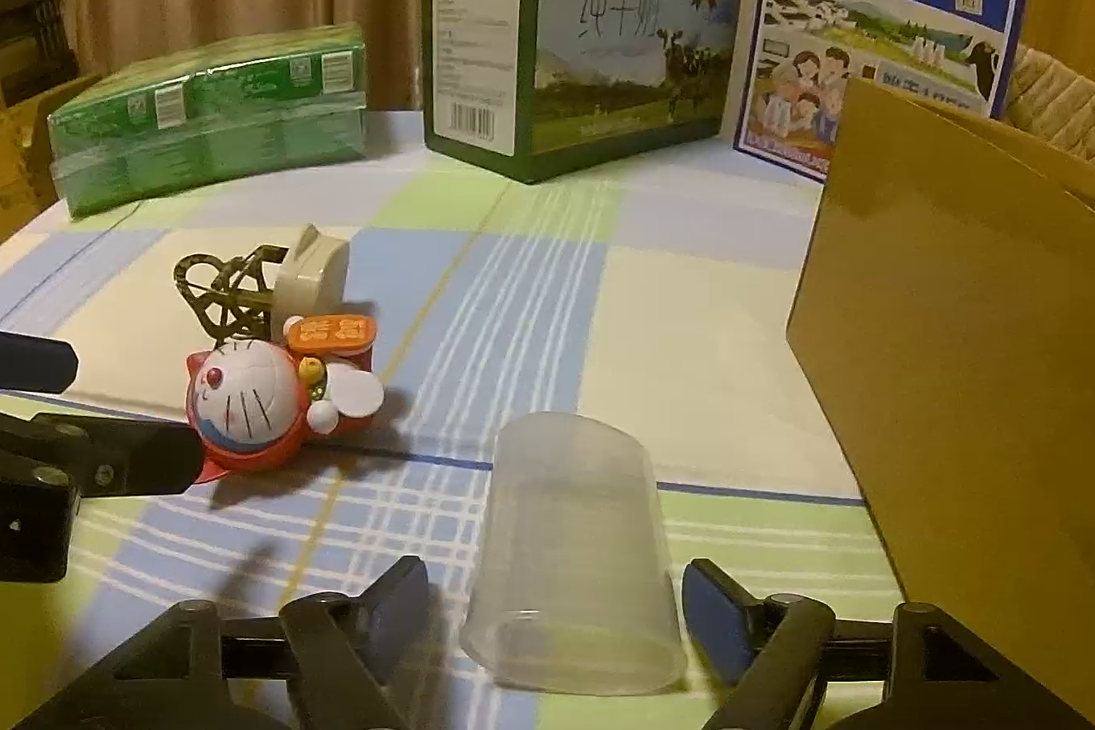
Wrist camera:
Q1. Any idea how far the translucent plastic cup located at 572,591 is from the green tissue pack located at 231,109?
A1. ~43.1 cm

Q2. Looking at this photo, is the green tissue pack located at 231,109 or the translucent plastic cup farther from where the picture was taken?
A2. The green tissue pack is the more distant one.

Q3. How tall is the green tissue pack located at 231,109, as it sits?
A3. I'd say 10.0 cm.

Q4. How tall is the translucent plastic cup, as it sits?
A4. I'd say 4.3 cm.

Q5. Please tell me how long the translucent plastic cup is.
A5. around 7.1 cm

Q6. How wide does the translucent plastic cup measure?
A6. I'd estimate 4.3 cm.

